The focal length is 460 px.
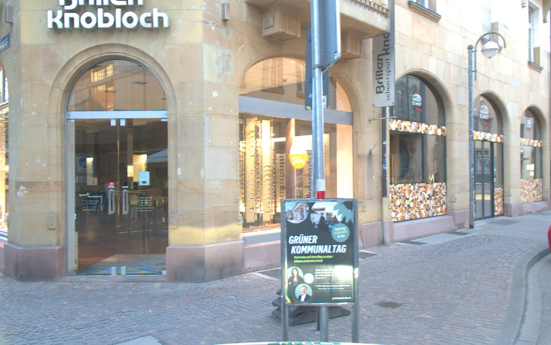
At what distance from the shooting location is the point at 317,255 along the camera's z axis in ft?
13.3

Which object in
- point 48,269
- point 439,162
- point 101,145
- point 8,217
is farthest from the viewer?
point 101,145

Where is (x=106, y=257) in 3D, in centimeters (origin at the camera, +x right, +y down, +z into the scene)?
(-312, 149, 830)

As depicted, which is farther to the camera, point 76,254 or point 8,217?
point 8,217

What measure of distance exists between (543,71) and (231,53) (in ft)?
49.7

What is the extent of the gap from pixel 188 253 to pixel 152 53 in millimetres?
2696

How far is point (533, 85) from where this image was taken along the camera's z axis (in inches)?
653

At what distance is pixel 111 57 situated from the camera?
661cm

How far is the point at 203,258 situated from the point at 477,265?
14.4 feet

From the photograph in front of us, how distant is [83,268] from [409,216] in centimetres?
704

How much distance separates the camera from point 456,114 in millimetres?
12143

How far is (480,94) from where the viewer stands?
1330 centimetres

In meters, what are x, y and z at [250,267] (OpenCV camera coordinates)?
(-0.44, 1.39, 6.91)

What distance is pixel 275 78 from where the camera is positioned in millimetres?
10200

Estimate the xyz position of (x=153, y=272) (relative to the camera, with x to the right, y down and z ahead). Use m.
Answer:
(-1.89, 1.46, 6.93)

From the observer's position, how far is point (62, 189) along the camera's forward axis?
21.4 feet

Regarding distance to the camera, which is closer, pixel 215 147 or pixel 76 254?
pixel 215 147

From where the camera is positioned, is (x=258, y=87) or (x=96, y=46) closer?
(x=96, y=46)

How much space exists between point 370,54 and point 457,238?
4.48 meters

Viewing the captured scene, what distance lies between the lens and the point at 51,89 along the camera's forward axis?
645 centimetres

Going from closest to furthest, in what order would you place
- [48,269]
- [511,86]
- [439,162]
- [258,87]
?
[48,269]
[258,87]
[439,162]
[511,86]

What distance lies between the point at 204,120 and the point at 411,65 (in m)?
5.94

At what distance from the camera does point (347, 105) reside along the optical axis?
31.1 feet
